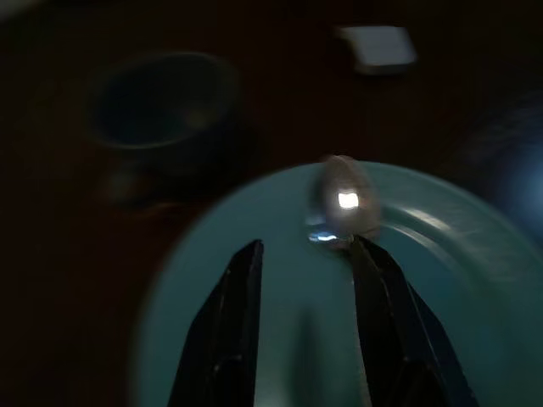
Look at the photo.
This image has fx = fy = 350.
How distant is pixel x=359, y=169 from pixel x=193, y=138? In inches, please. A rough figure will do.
approx 4 in
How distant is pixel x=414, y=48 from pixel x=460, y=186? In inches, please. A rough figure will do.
approx 6 in
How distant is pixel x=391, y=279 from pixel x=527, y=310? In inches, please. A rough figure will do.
approx 5 in
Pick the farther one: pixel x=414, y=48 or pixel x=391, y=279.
The more distant is pixel x=414, y=48.
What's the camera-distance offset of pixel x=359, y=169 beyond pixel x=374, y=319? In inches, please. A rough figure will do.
Around 5 in, I think.
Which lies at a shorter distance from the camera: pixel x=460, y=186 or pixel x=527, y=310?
It's pixel x=527, y=310.
